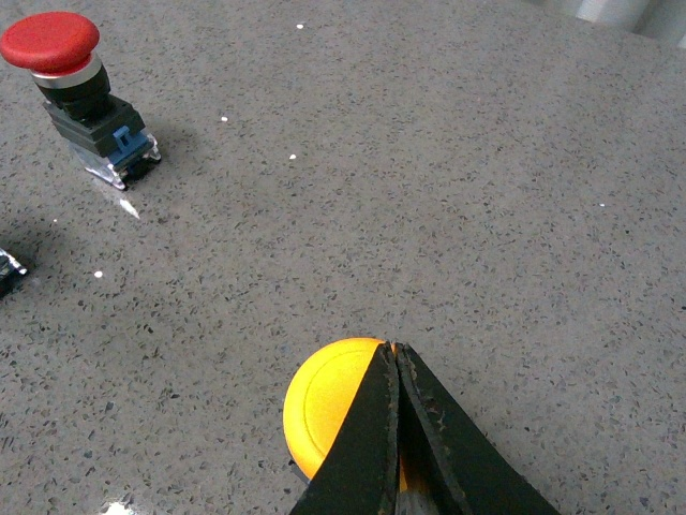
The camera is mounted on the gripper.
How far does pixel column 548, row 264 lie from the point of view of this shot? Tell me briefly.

21.4 cm.

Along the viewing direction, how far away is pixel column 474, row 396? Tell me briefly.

It's 17.9 cm away.

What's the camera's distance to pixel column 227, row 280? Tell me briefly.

20.7 cm, roughly.

